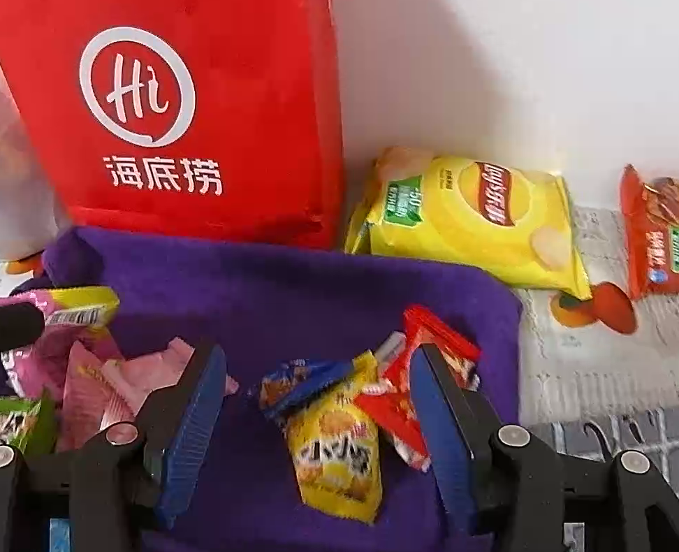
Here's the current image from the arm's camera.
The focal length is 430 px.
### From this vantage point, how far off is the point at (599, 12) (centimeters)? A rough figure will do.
24 centimeters

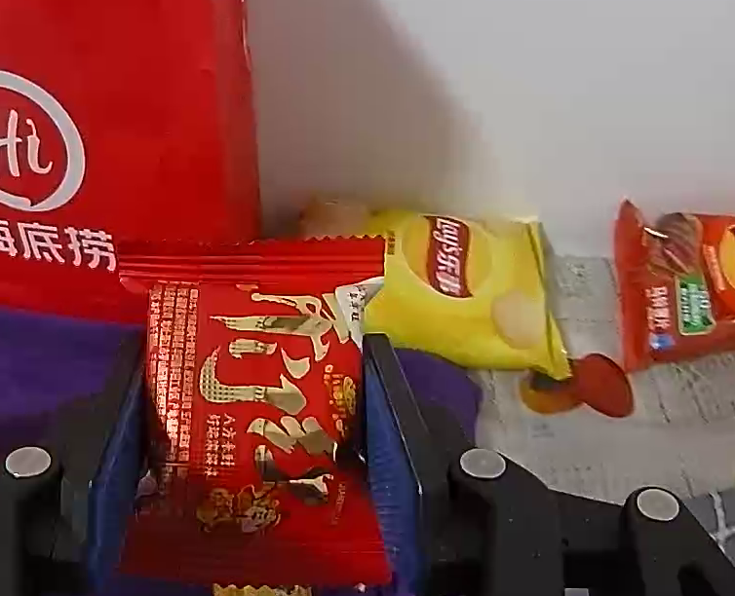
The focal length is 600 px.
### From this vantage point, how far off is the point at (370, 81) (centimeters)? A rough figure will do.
35 centimeters

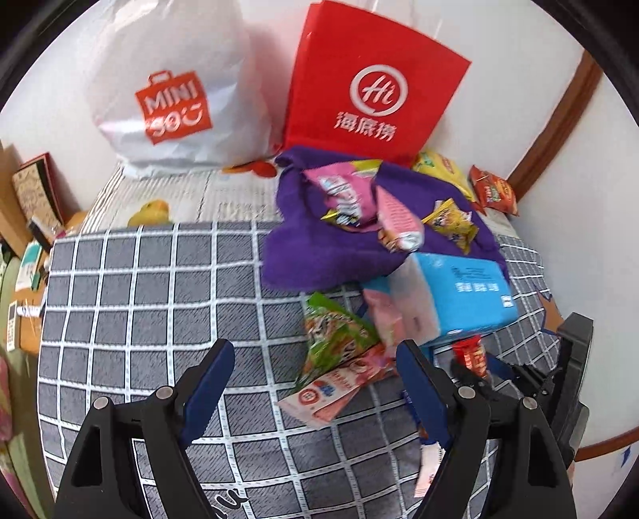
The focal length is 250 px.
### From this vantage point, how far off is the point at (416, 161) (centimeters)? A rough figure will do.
40 centimeters

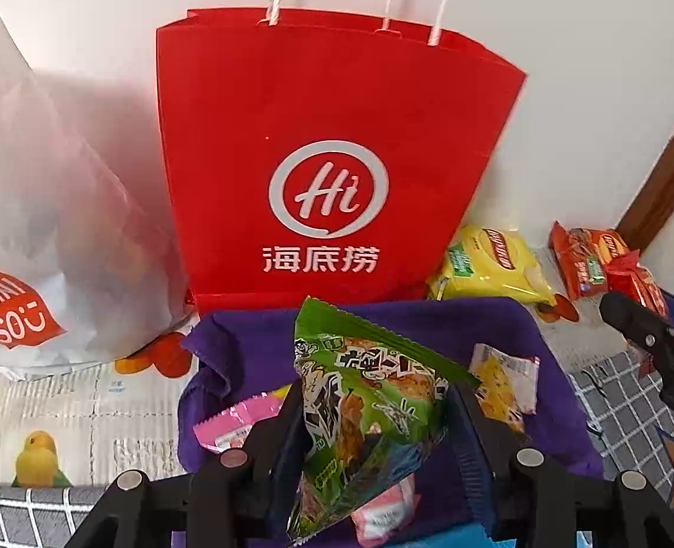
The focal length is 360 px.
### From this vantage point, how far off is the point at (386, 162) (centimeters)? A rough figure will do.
24 centimeters

